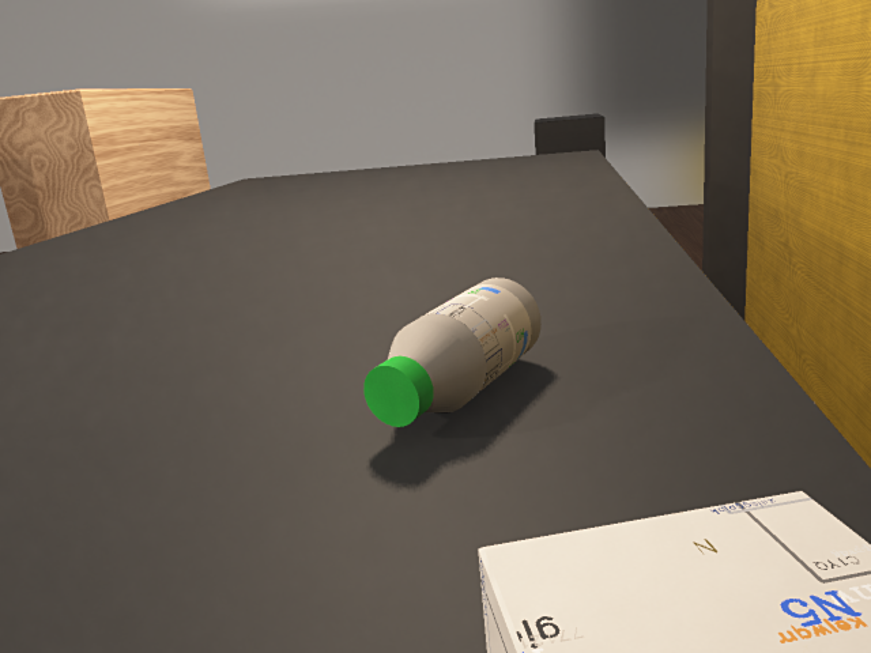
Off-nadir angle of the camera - 73 degrees
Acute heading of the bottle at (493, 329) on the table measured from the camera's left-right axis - 60 degrees
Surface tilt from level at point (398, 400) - 90 degrees
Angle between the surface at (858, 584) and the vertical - 90 degrees
